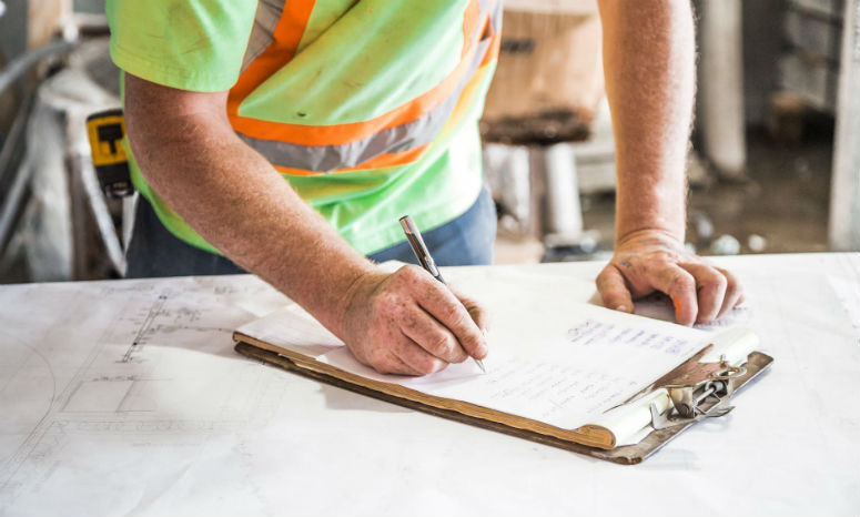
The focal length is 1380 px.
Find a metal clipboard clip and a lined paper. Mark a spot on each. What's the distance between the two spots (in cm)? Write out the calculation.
Metal clipboard clip: at (698, 393), depth ≈ 91.3 cm
Lined paper: at (525, 348), depth ≈ 99.4 cm
Gap across the image ≈ 11.2 cm
Depth gap = 99.4 - 91.3 = 8.1 cm
Distance = sqrt(gap across the image^2 + depth gap^2) = sqrt(11.2^2 + 8.1^2) = 13.8 cm
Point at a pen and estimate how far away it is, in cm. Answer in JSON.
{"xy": [425, 259], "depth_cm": 102.6}
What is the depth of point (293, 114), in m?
1.13
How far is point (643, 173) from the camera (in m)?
1.18
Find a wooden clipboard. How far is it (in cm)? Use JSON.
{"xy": [501, 426], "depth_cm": 90.2}
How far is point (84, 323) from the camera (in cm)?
110.1
